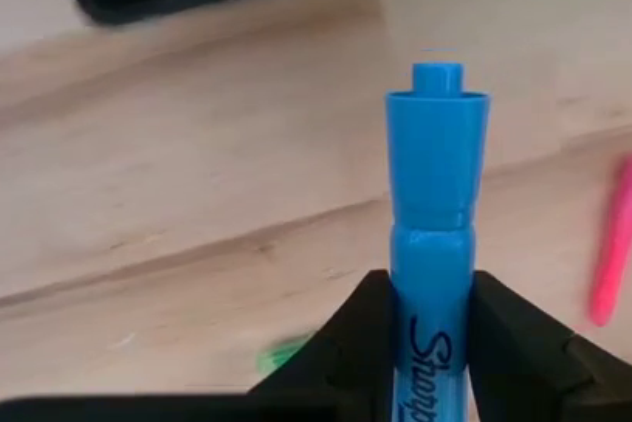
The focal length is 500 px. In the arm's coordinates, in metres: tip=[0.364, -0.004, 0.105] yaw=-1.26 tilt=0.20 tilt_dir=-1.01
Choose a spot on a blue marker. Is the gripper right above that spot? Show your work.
Blue marker: pixel (428, 238)
Spot straight below the gripper: (360, 178)
Gap right in the image ≈ -0.005 m (measured in the arm's xy plane; from this camera angle, the point appears right of the landing spot)
Gap up in the image ≈ 0.020 m (measured in the arm's xy plane; from this camera angle, the point appears below the landing spot)
Image right, in the arm's axes = (cos(yaw), sin(yaw)) = (cos(-1.26), sin(-1.26)) = (0.306, -0.952)
Image up, in the arm's axes = (-sin(yaw), cos(yaw)) = (0.952, 0.306)
Move = gap right × image right + gap up × image up = -0.005 × (0.306, -0.952) + 0.020 × (0.952, 0.306) = (0.018, 0.011) m
New position = tip + move = (0.364, -0.004) + (0.018, 0.011) = (0.382, 0.007) m
Length of the move = √(0.018² + 0.011²) = 0.021 m
Lined up (within 0.02 m)? 0.021 ≥ 0.02, so no
